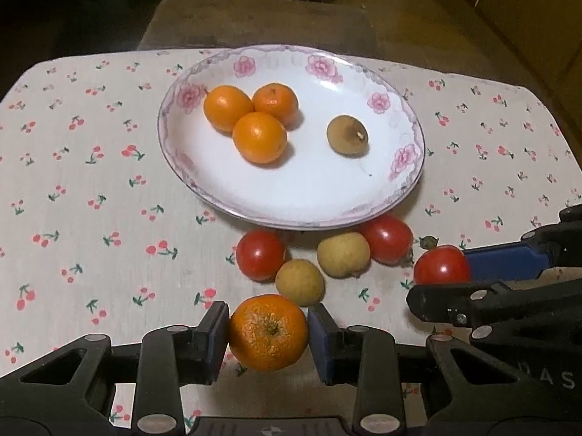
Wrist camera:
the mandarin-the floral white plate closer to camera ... the mandarin
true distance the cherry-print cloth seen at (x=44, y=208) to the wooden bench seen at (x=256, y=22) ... 13 inches
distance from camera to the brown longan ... 10 inches
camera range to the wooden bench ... 16 inches
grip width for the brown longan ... 1 inch
